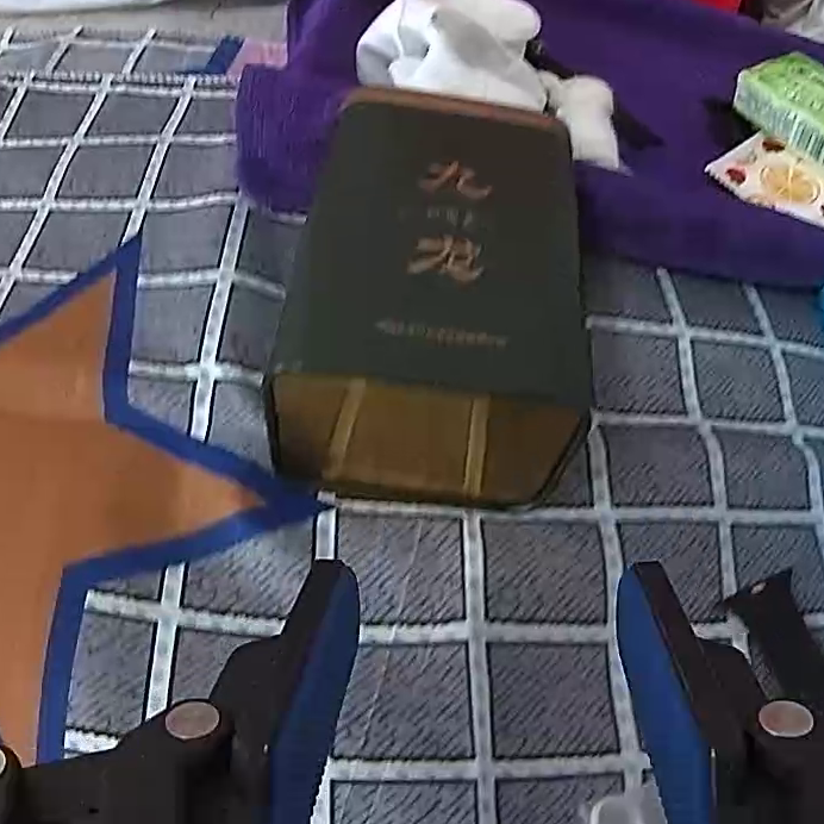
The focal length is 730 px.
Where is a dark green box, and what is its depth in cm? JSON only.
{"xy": [429, 366], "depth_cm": 16.9}
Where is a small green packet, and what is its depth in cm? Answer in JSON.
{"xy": [793, 97], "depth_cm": 30.9}
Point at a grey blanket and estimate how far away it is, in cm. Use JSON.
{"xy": [12, 167], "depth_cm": 25.4}
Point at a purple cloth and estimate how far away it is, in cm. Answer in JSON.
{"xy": [674, 54], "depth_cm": 40.1}
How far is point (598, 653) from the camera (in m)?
0.201
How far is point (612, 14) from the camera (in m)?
0.392
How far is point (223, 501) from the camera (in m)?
0.201
